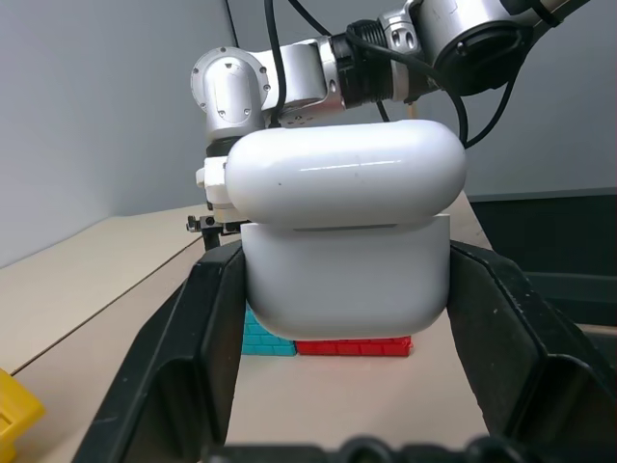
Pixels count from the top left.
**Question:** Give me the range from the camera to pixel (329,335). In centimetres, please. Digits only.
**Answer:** 9.1

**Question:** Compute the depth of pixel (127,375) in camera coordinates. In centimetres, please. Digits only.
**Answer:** 6.0

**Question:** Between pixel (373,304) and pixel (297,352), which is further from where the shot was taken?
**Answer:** pixel (297,352)

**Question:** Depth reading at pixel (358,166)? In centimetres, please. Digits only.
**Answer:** 7.3

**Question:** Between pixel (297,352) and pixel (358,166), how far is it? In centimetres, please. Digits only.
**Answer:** 19.9

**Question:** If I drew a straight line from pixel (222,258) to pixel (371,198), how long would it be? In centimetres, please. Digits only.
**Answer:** 3.6

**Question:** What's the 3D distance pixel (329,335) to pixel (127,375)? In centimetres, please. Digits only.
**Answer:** 4.6

